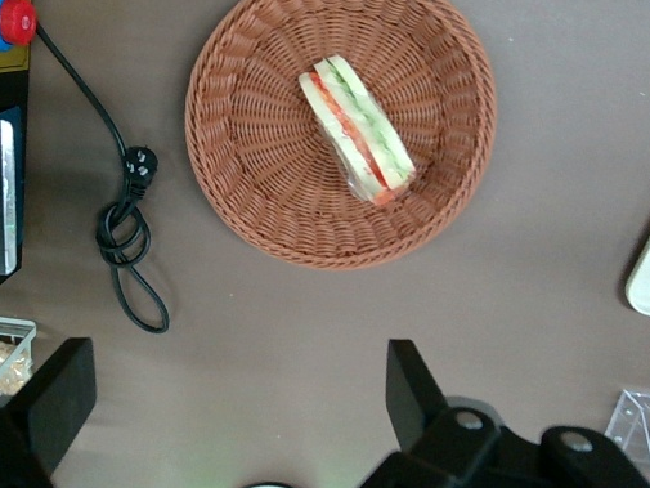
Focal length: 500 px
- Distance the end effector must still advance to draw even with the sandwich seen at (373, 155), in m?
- Approx. 0.271m
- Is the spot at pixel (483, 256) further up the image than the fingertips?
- Yes
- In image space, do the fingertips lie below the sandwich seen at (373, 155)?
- Yes
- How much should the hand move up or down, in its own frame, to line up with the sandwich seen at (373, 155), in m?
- Up by 0.035m
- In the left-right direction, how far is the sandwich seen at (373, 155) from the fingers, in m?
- Right by 0.092m
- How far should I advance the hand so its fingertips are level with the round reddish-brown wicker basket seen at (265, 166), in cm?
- Approx. 37.3cm
